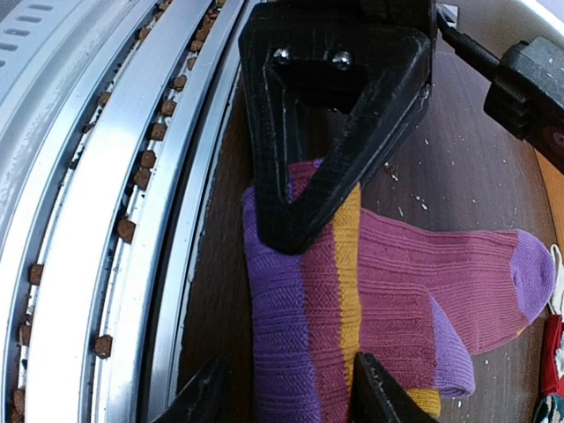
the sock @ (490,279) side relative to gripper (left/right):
Right.
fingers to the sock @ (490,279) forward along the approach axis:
6.5 cm.
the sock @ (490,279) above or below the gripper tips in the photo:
Above.
